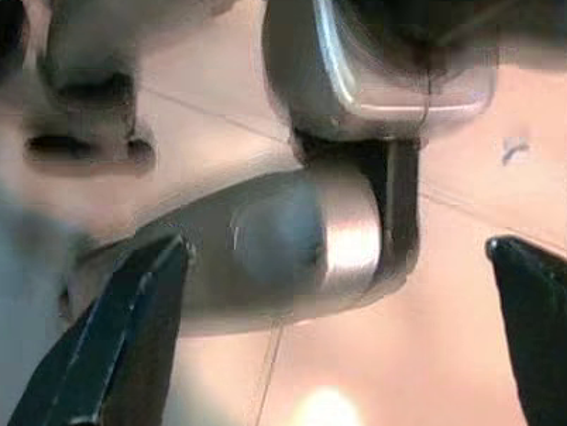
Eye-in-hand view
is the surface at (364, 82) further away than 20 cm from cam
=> Yes
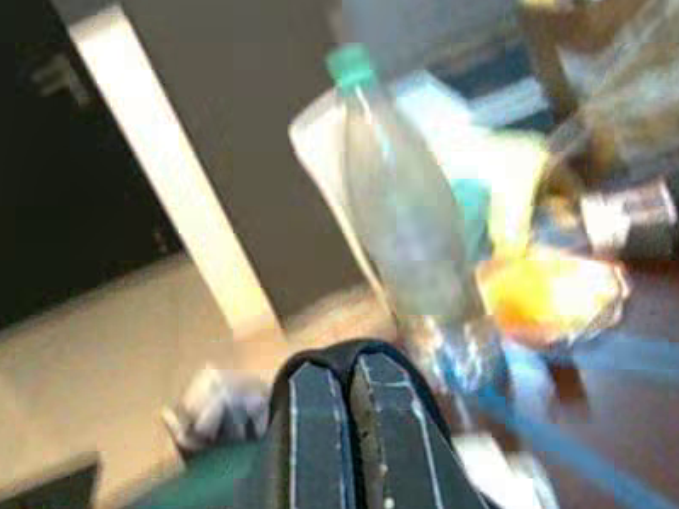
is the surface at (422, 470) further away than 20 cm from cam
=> No
